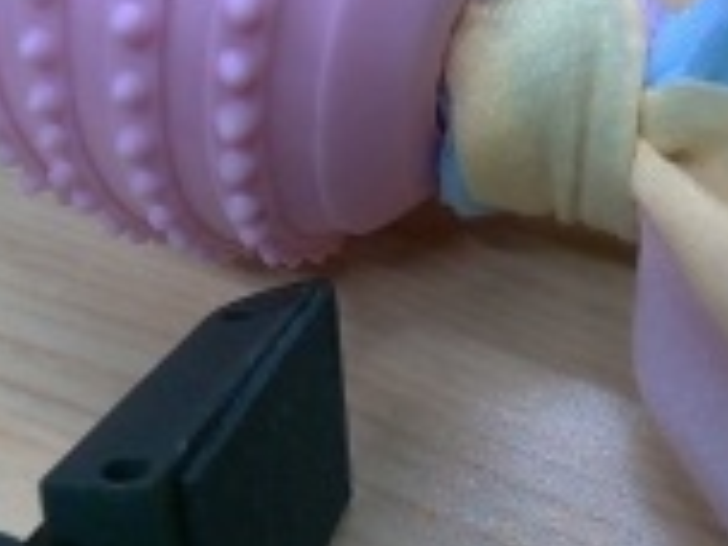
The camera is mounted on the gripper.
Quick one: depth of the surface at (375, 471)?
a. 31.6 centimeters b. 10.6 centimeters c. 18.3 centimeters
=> b
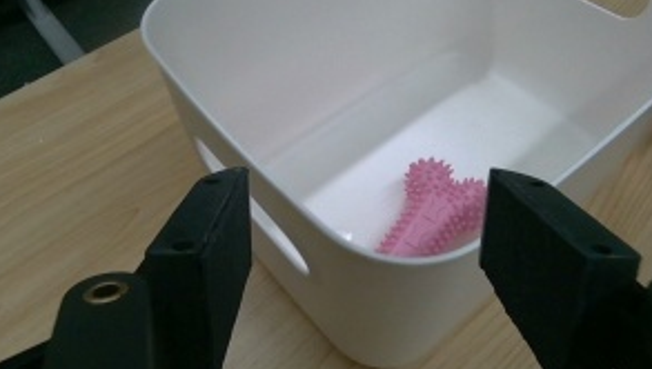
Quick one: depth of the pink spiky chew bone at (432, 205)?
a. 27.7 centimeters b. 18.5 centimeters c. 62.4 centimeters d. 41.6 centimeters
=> a
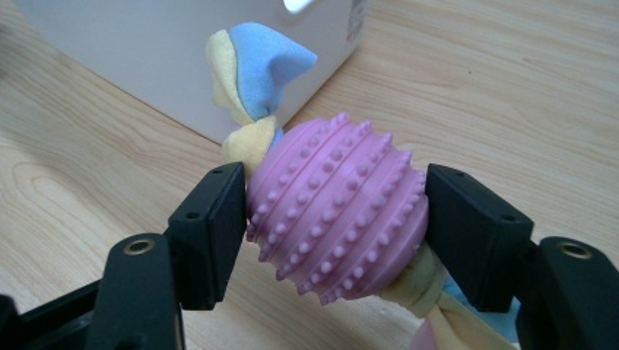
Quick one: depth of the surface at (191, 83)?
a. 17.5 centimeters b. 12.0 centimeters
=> a
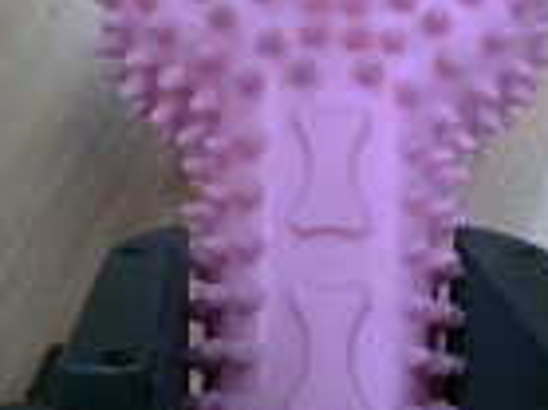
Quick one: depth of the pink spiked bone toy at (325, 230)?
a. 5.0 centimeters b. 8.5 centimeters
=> b
